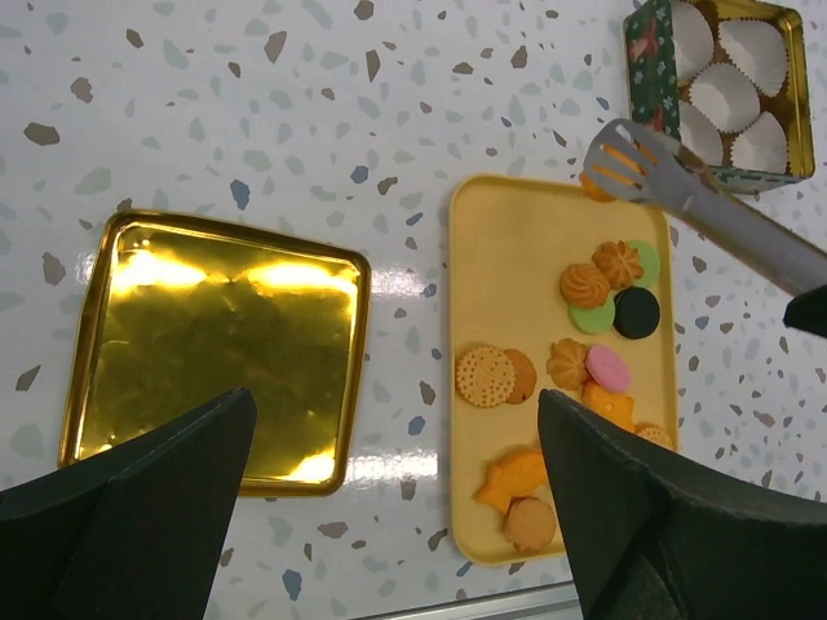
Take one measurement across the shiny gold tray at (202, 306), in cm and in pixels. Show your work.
Real size ≈ 18.0 cm
Edge pixels: (78, 333), (358, 377)
Size in the image = √((358 - 78)² + (377 - 333)²) = 283 px
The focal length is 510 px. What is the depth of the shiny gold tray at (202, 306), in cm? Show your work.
Depth = focal length × real size / size in the image = 510 × 18.0 / 283 = 32.4 cm
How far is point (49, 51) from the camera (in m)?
0.321
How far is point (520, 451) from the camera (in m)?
0.395
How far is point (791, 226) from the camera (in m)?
0.538
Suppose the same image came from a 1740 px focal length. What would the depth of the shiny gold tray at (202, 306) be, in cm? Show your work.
Depth = focal length × real size / size in the image = 1740 × 18.0 / 283 = 110.7 cm
